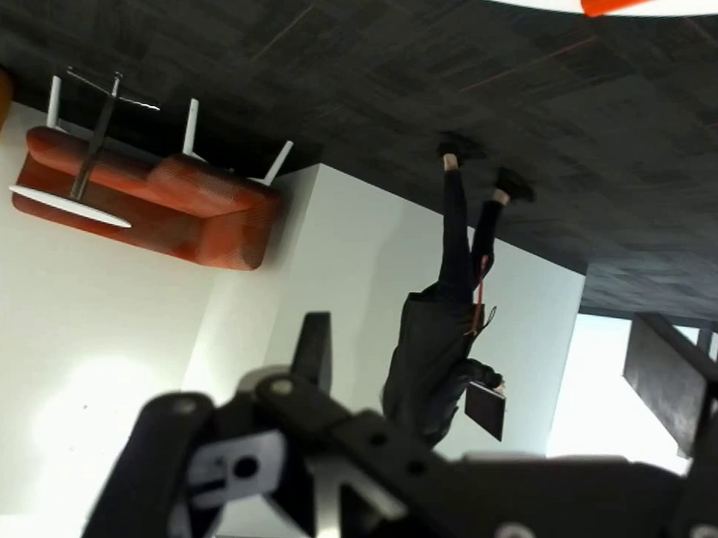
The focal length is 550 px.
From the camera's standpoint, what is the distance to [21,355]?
427.3 cm

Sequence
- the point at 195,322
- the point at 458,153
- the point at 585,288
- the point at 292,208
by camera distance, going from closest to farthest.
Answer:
the point at 458,153, the point at 292,208, the point at 195,322, the point at 585,288

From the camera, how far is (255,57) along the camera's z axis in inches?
97.83

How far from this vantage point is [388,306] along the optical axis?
13.597 feet

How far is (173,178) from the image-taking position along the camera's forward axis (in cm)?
362.3

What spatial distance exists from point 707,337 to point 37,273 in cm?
658.1

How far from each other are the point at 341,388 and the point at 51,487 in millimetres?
2502

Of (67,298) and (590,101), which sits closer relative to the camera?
(590,101)

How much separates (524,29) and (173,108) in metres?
2.504

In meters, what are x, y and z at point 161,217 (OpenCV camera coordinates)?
(-1.614, -0.426, 4.552)

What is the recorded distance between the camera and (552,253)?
14.839 ft

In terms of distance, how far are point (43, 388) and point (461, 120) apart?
3809mm

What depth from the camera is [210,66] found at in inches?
107.12

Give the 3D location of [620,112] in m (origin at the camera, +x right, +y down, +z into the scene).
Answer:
(1.015, -0.609, 2.108)

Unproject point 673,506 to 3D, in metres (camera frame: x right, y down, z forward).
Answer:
(0.044, 0.033, 0.075)

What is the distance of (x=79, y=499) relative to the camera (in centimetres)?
452.6

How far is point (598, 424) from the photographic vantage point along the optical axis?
548.1cm

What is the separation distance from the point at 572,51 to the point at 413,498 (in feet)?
6.562

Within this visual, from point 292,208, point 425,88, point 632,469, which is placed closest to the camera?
point 632,469

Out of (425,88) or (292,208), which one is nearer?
(425,88)

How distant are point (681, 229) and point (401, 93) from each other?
1.948m

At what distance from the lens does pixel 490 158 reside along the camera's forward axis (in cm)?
292.4

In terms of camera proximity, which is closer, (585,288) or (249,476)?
(249,476)
